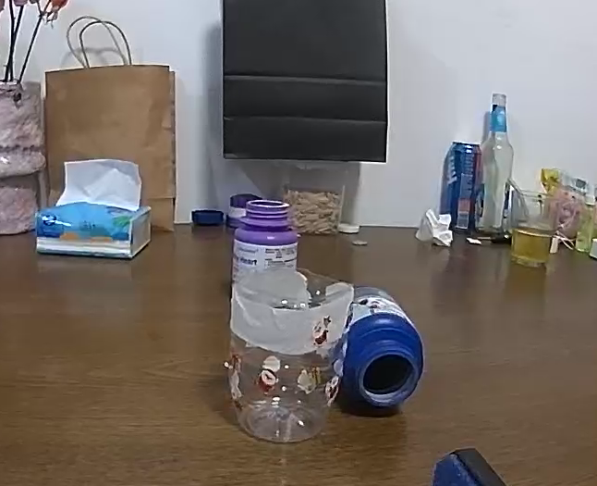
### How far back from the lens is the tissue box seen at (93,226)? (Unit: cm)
68.9 cm

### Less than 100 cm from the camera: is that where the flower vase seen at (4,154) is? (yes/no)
yes

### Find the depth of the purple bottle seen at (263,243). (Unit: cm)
54.5 cm

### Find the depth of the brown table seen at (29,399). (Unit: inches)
13.3 in

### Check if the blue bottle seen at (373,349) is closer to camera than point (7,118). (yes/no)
yes

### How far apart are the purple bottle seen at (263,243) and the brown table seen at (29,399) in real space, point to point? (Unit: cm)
27.2 cm

